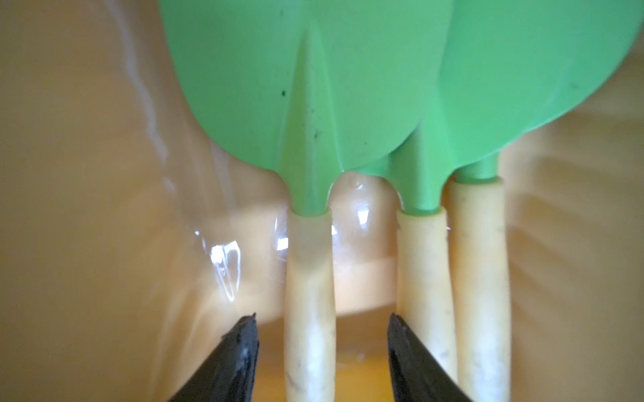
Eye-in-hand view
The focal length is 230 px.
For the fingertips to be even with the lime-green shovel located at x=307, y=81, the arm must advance 1 cm.
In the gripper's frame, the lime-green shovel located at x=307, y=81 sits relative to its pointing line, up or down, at 9 cm up.
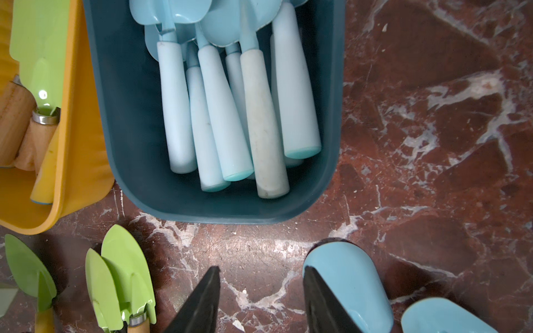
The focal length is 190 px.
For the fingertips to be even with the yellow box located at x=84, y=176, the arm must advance 9 cm.
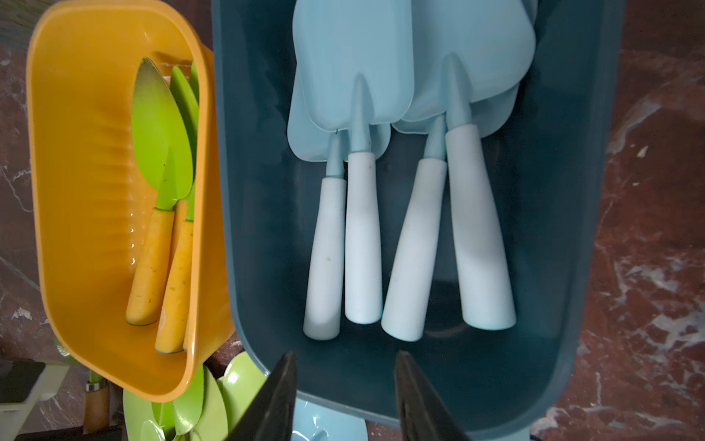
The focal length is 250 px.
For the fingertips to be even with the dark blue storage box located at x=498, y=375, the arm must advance 2 cm.
